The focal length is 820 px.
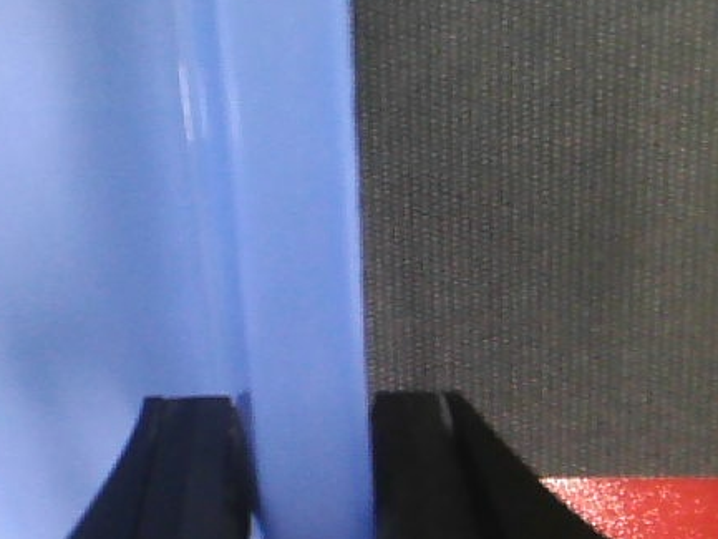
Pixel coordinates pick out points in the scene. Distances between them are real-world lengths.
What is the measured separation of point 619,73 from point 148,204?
0.374 ft

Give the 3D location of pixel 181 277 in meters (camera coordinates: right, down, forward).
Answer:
(-0.032, 0.002, 0.146)

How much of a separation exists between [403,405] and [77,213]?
0.071 m

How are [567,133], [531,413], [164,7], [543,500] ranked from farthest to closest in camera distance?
[531,413] → [567,133] → [164,7] → [543,500]

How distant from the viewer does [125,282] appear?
0.146 m

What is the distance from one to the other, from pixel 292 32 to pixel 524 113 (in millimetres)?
115

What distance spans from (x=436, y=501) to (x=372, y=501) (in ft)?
0.036

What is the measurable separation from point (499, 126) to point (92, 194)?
95mm

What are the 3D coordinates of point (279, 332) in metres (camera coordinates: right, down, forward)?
(-0.009, 0.007, 0.095)

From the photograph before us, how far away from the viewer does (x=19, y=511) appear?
0.156 meters

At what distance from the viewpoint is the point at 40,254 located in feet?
0.469

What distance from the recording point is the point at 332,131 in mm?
89

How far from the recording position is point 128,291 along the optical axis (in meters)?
0.146

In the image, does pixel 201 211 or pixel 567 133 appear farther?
pixel 567 133

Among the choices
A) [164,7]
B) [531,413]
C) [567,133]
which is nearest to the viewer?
[164,7]

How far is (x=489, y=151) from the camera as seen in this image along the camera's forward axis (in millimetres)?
189

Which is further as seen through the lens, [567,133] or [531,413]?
[531,413]

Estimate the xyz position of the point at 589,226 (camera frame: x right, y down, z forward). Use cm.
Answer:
(5.6, -1.1, 20.6)

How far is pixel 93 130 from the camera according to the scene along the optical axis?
138mm

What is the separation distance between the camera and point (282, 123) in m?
0.089

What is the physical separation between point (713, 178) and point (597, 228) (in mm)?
30

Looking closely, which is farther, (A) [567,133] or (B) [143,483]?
(A) [567,133]

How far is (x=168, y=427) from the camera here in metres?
0.101
